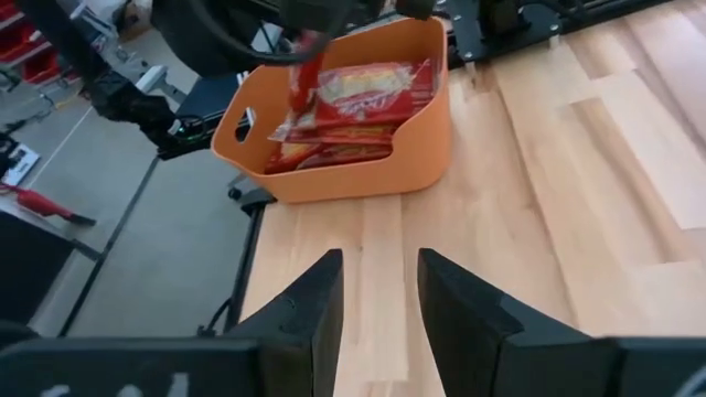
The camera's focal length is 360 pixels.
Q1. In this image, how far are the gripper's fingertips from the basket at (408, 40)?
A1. 386 millimetres.

